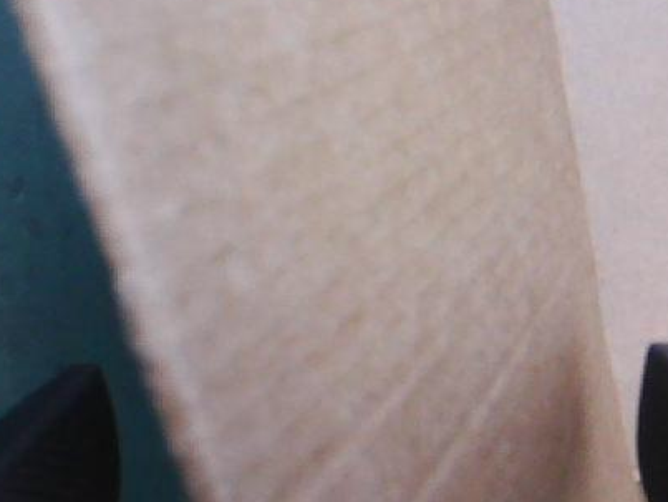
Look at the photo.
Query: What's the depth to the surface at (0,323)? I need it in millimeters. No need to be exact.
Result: 169 mm
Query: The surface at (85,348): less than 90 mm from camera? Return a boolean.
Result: False
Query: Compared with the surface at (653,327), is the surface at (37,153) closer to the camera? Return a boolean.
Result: True
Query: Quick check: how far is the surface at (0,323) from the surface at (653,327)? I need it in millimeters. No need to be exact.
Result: 139 mm
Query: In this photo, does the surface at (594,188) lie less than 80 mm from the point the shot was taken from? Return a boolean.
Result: False
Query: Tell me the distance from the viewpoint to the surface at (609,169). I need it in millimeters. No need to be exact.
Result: 172 mm
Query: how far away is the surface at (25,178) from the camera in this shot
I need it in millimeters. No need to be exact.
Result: 160 mm
